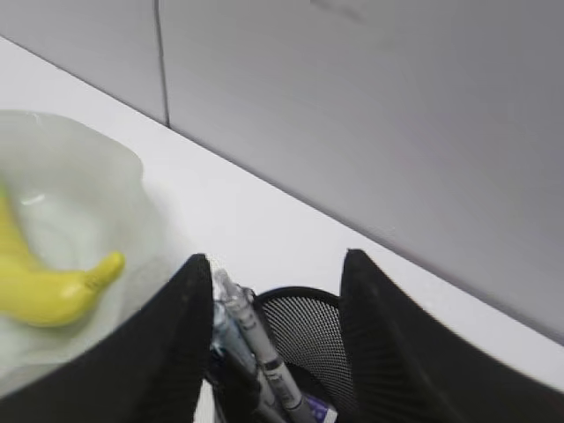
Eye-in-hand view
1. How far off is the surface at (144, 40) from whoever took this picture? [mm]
388 mm.
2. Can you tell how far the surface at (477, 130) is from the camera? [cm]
27.5 cm.
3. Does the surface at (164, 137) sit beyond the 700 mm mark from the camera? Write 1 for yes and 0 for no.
0
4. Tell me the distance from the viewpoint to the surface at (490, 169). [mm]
286 mm.
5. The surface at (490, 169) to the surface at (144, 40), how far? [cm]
30.4 cm.
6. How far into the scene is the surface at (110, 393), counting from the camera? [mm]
61 mm.
